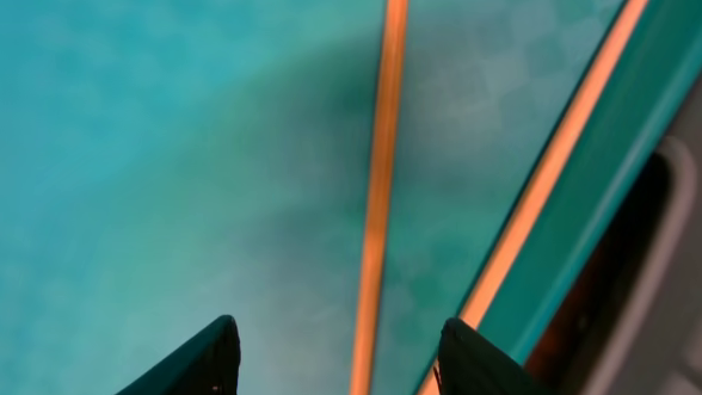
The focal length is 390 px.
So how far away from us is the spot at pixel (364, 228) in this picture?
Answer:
13.5cm
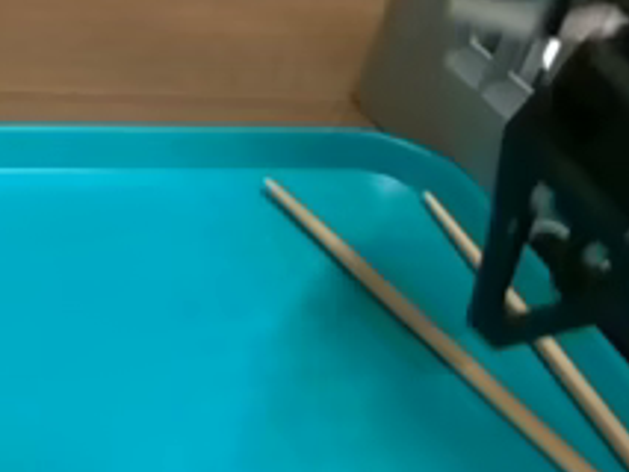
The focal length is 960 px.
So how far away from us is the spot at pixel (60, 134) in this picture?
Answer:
40.4cm
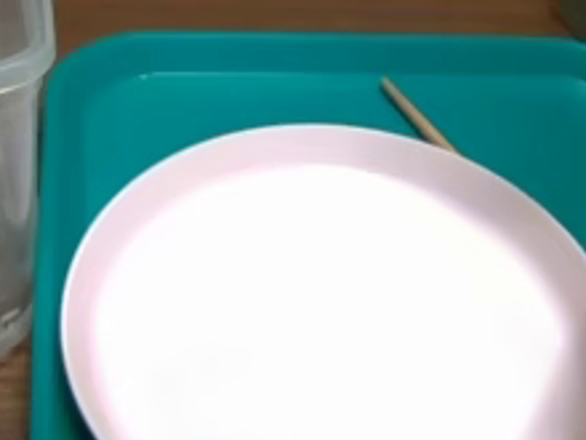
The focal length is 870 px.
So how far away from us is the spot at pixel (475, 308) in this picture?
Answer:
31.4cm
